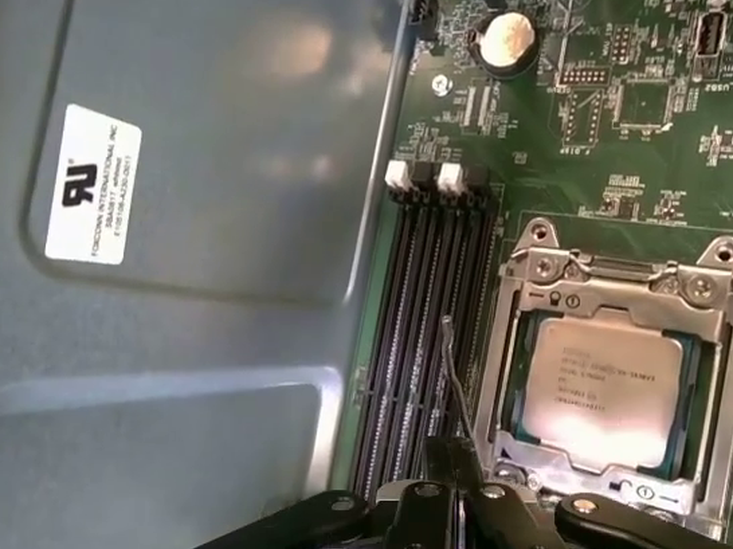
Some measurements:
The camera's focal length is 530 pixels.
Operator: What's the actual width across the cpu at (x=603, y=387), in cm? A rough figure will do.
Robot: Width-wise, the cpu at (x=603, y=387) comes in at 4 centimetres.
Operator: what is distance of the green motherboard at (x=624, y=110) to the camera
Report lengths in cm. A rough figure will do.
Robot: Measured from the camera, the green motherboard at (x=624, y=110) is 17 centimetres away.
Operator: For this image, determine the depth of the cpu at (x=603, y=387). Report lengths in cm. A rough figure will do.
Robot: The cpu at (x=603, y=387) appears at a camera distance of 16 centimetres.
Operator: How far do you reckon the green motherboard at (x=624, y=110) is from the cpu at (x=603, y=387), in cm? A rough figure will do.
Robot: As the crow flies, the green motherboard at (x=624, y=110) to the cpu at (x=603, y=387) is 9 centimetres.
